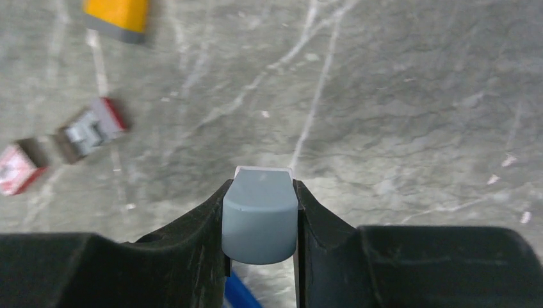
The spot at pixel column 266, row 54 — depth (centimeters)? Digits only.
20.7
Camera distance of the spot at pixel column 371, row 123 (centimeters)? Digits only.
19.5
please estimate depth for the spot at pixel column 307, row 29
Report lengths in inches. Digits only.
7.6
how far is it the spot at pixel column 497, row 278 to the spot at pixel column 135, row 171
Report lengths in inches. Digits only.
11.4
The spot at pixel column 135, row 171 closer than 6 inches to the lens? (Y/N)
N
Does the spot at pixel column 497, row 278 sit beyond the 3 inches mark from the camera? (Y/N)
N
